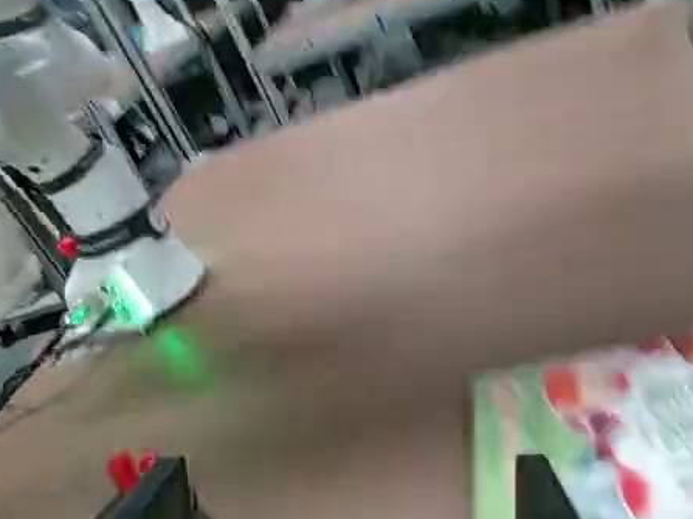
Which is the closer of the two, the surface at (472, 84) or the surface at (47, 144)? The surface at (47, 144).
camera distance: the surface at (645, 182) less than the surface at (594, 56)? Yes.
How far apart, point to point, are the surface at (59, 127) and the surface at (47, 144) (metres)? 0.024 m.
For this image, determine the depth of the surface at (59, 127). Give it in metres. 0.725 m.
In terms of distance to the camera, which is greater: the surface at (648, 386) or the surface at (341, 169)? The surface at (341, 169).
